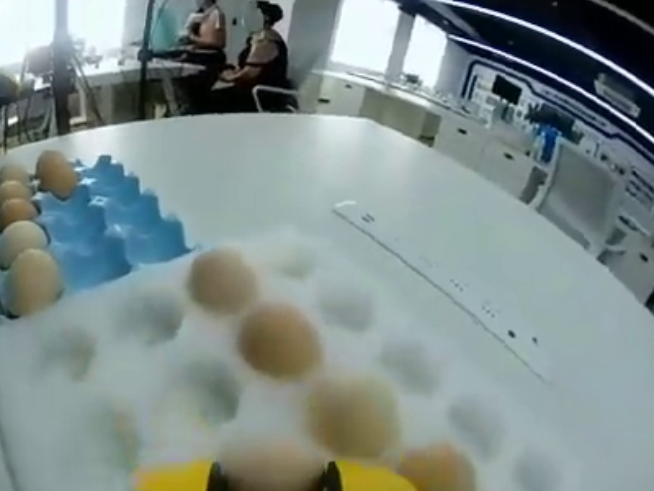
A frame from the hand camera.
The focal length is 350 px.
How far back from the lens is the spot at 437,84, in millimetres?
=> Roughly 6511mm from the viewpoint.
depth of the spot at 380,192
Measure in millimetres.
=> Depth: 487mm.
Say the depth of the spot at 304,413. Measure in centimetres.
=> That's 13.6cm.
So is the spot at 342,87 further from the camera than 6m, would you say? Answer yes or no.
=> no
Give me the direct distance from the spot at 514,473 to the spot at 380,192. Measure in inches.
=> About 15.9in.
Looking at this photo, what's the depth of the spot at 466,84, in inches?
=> Close to 263.3in.
